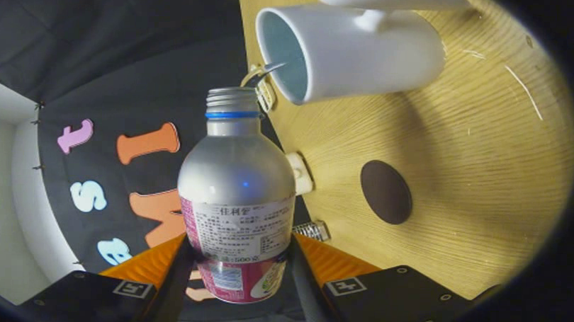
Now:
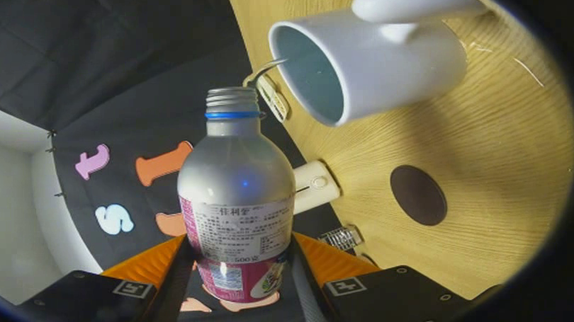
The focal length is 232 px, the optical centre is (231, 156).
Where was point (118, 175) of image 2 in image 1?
[98, 151]
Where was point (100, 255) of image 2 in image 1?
[70, 233]
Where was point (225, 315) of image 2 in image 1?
[187, 305]
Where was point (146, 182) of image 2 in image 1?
[125, 160]
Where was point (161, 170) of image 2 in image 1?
[141, 150]
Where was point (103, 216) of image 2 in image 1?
[78, 192]
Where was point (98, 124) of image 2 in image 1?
[86, 99]
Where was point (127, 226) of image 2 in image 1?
[100, 203]
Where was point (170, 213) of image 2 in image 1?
[145, 193]
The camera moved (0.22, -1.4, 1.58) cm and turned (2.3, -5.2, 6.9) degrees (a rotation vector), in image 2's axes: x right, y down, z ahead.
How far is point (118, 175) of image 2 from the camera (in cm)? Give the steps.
Same point in image 1: (98, 151)
Lens distortion: too large to triangulate
Estimated depth ≈ 80.0 cm
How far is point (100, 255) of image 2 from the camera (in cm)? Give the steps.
Same point in image 1: (70, 233)
Lens distortion: too large to triangulate
Estimated depth ≈ 81.1 cm
